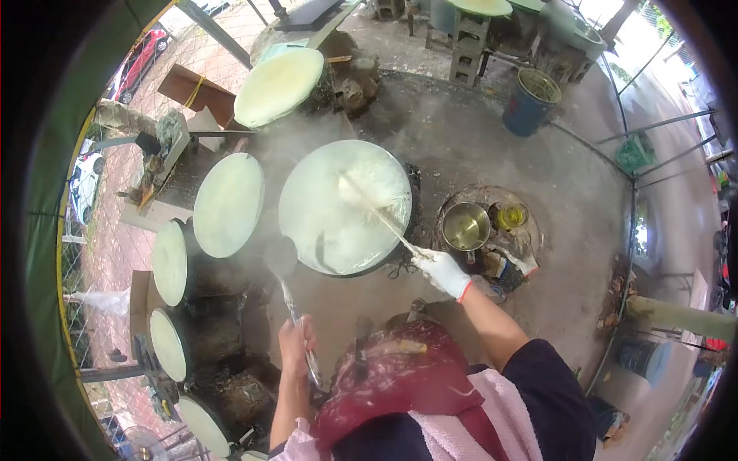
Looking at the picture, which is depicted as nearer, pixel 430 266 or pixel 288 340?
pixel 288 340

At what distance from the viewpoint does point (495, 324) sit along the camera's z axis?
15.65 inches

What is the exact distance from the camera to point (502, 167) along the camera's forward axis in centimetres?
134.8

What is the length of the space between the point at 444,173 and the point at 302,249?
1.066 meters

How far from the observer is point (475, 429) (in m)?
0.174

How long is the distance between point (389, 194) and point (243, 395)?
1.252 m

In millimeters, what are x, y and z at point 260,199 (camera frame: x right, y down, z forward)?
(-394, -145, 662)

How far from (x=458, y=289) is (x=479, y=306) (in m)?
0.059

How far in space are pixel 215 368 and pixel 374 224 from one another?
3.846ft

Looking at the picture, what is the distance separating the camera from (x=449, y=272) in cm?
48.6

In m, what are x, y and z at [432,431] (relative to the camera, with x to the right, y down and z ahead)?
(0.047, 0.185, 0.178)

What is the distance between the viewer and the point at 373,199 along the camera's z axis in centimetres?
61.0

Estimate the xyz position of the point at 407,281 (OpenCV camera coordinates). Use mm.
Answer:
(128, 207, 1337)

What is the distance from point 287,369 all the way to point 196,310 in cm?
92.2

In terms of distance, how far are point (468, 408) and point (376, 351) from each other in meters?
0.362

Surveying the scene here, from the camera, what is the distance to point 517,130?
1345mm

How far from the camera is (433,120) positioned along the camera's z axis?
1.425 metres

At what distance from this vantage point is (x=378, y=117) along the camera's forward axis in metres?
1.453

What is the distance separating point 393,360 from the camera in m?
0.477
